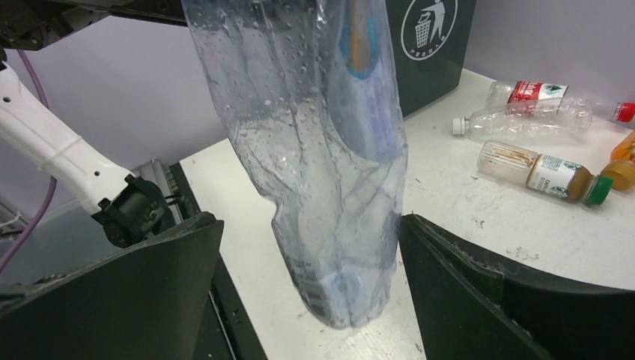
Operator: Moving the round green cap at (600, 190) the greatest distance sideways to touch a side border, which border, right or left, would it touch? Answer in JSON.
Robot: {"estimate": "left"}
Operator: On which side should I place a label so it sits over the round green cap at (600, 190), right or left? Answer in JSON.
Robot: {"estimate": "right"}
